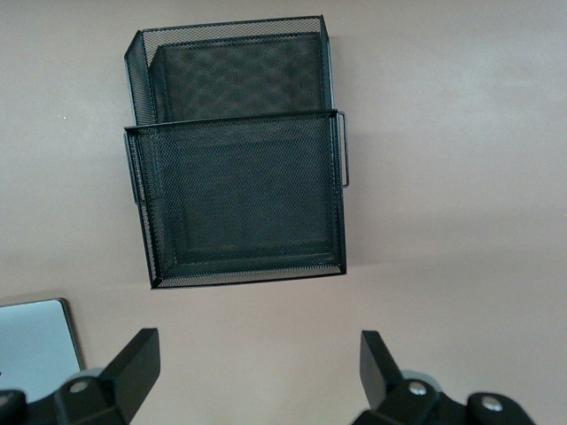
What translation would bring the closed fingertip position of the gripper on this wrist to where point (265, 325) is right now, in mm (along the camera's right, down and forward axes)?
(-25, 138, 442)

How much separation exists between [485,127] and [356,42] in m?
0.248

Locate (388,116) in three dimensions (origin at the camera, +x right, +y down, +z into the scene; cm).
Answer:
(16.4, -15.6, 54.5)

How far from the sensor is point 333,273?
1.405 feet

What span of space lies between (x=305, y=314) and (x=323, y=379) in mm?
133

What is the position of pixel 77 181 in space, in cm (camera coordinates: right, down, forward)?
(-34.1, -5.4, 55.7)

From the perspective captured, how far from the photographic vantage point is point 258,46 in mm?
522

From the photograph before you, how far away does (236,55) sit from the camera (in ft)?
1.719

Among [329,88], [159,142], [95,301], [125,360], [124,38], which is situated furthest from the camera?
[95,301]

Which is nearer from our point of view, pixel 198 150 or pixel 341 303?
pixel 198 150

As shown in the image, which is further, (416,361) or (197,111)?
(416,361)

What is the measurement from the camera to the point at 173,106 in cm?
53.9

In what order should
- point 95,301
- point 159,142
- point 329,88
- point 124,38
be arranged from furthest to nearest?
point 95,301 → point 124,38 → point 329,88 → point 159,142

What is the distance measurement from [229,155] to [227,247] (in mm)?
150

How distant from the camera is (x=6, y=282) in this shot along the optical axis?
0.585 metres

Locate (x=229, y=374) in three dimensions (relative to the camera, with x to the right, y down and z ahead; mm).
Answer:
(-103, 292, 622)

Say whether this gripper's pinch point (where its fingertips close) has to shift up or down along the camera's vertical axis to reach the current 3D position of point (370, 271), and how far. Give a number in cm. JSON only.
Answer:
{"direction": "down", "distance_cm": 3.9}

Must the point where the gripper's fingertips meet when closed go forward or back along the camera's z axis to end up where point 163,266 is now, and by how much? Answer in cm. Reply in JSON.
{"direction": "forward", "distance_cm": 29.4}

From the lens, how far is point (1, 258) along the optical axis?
578mm

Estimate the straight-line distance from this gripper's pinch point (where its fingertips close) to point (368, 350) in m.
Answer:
0.053

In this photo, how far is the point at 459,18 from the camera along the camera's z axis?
1.709 feet

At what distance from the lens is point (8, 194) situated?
1.832 feet

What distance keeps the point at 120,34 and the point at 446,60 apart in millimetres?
506

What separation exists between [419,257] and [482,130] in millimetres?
230

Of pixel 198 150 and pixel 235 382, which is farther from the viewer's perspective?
pixel 235 382

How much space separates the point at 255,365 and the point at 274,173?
353 millimetres

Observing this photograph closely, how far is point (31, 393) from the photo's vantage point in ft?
2.012
